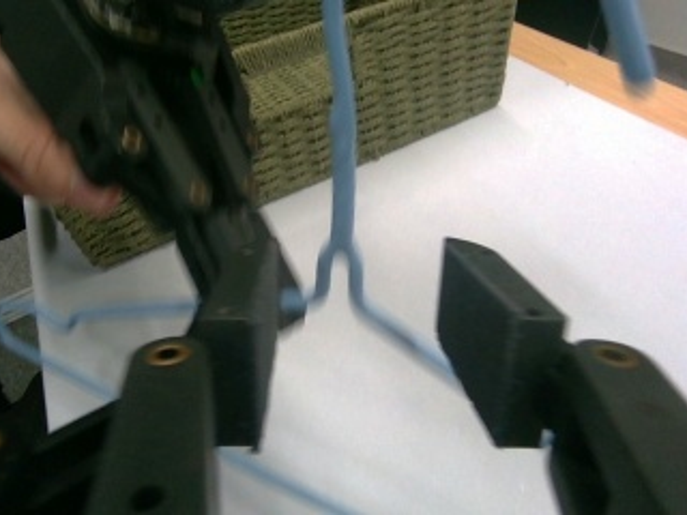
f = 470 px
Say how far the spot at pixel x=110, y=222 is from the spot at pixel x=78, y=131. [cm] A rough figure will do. Around 20 cm
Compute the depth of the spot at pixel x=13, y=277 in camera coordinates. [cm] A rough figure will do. Around 124 cm
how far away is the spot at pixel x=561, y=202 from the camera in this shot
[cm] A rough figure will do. Around 35 cm
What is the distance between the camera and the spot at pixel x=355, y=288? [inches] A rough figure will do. Around 12 in
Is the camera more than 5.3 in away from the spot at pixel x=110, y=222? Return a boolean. True
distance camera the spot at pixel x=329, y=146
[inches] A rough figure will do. Around 15 in
